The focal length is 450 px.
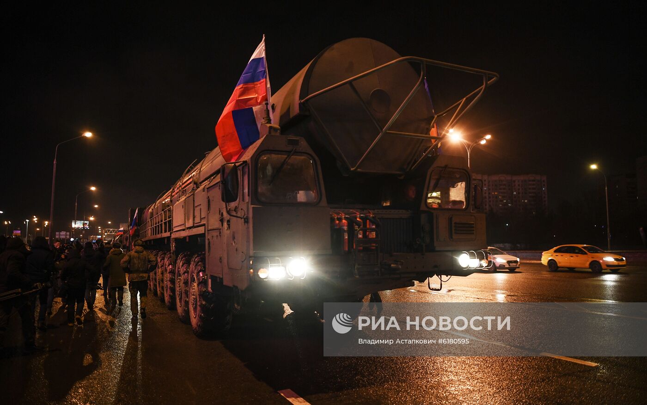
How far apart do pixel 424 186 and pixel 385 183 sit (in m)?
0.64

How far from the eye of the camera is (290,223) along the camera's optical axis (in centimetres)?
547

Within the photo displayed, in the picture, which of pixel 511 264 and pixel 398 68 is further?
pixel 511 264

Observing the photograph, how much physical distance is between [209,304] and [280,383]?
9.01ft

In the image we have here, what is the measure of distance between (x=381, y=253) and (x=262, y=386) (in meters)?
2.23

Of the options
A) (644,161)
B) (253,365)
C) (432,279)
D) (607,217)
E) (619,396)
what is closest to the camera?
(619,396)

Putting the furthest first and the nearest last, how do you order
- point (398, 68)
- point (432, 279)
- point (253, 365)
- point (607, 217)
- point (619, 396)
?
point (607, 217) → point (432, 279) → point (398, 68) → point (253, 365) → point (619, 396)

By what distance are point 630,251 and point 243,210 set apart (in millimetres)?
32307

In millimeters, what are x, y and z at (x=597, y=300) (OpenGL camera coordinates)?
(6783, -2433, -11250)

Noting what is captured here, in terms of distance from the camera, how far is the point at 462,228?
6781 mm

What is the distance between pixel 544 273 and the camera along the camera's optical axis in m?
21.6

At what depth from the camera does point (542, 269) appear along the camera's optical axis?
2438 cm

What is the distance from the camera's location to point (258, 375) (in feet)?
17.3

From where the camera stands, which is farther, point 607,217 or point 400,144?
point 607,217

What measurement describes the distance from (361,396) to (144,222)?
15.9m

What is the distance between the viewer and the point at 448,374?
17.1ft

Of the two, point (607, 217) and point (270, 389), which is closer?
point (270, 389)

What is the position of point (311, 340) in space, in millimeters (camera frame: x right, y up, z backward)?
(-185, -2172, -7125)

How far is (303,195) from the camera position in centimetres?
572

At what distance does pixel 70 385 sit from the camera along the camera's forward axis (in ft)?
16.5

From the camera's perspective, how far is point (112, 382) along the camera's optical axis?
16.8 ft

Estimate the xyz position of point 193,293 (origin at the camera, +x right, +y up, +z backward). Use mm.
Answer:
(-2244, -1580, -7859)

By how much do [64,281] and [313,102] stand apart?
21.2 ft
